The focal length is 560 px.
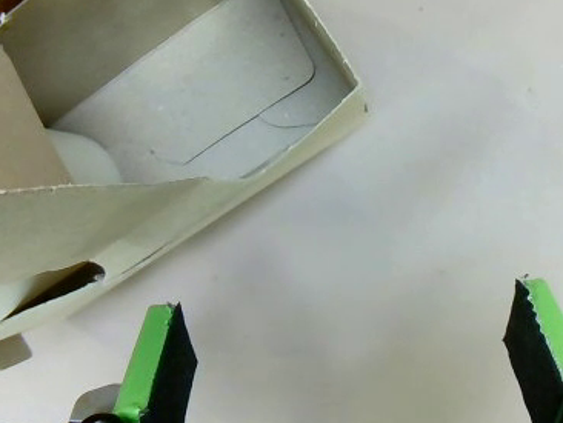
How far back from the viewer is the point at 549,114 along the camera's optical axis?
22.0 centimetres

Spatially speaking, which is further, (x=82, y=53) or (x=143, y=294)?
(x=143, y=294)

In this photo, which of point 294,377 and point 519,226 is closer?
point 519,226

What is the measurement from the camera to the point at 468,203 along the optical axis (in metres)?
0.229

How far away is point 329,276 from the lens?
0.241m

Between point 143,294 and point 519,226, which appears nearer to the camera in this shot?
point 519,226

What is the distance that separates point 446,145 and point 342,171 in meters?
0.047

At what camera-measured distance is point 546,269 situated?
0.222 metres

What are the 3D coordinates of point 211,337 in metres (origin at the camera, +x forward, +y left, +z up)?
(0.253, 0.033, -0.058)

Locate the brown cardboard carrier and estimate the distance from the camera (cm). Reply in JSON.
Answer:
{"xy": [185, 82], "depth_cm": 25.4}

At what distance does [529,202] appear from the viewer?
0.223 meters

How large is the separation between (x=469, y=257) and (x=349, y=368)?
0.234 ft

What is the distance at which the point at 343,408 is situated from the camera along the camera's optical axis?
0.789 ft

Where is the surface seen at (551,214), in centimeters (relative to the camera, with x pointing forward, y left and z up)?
(22.1, -11.6, -0.3)

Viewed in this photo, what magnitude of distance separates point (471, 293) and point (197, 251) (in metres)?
0.123

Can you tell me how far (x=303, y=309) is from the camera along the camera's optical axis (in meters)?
0.244

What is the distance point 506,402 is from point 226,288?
5.37 inches

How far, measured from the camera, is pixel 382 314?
237mm
